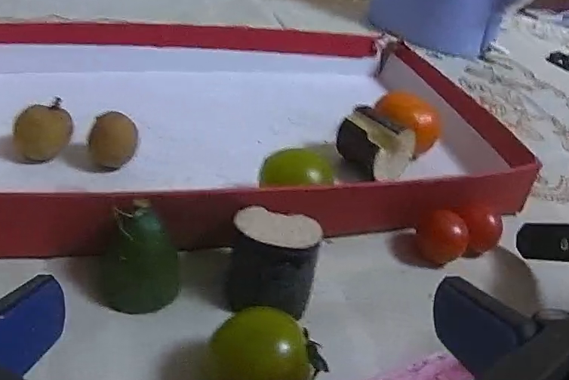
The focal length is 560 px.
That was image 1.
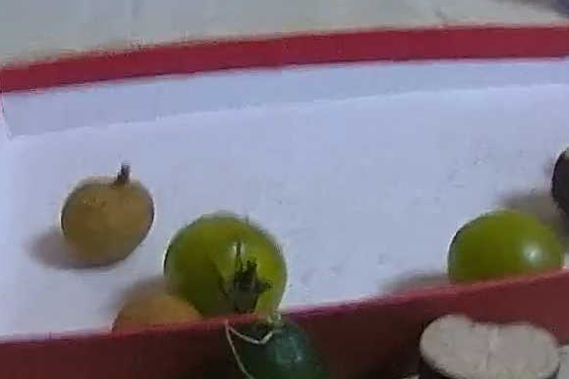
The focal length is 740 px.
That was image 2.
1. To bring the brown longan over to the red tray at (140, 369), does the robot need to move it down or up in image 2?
down
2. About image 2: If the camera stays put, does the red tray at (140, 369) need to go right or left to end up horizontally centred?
right
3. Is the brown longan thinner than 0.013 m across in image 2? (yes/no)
no
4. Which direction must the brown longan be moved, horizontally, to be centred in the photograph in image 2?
right
